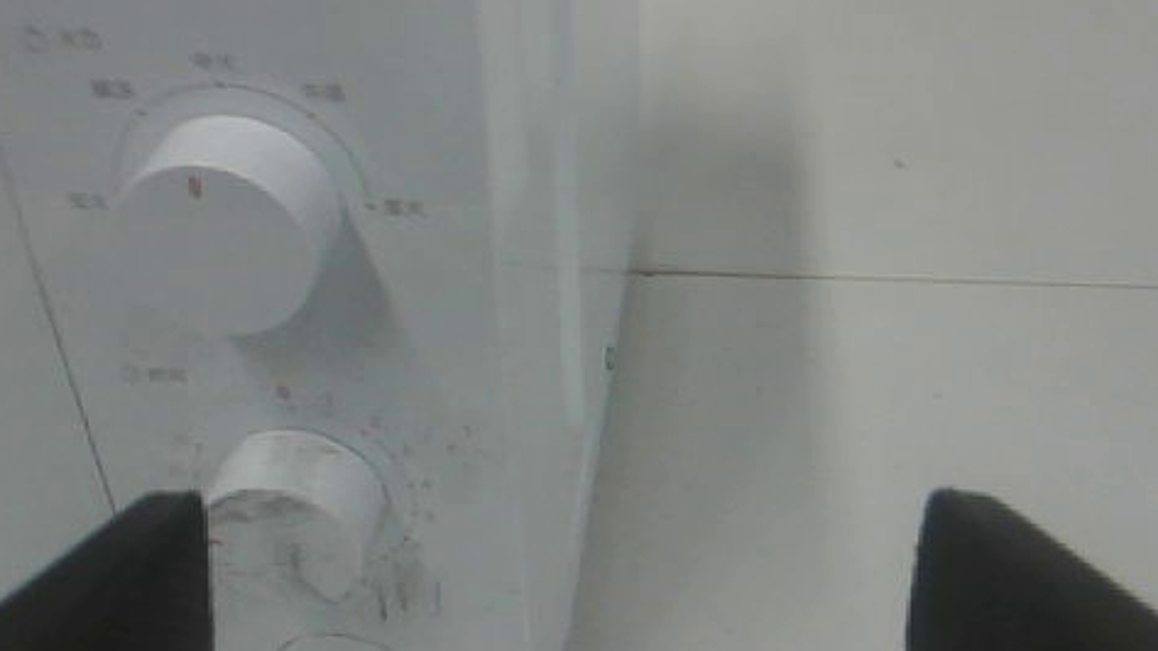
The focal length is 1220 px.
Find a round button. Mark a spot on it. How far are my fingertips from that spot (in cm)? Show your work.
Where the fingertips would meet: pixel (560, 579), depth ≈ 12.0 cm
Round button: pixel (231, 209), depth ≈ 20.7 cm
Forward = object depth - fingertip depth = 20.7 - 12.0 = 8.7 cm
Right of the fingertips ≈ -5.6 cm
Down from the fingertips ≈ -4.0 cm
Total distance = √(forward² + right² + down²) = √(8.7² + (-5.6)² + (-4.0)²) = 11.1 cm
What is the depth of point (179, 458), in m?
0.27
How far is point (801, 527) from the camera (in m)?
0.40
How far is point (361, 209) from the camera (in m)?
0.22
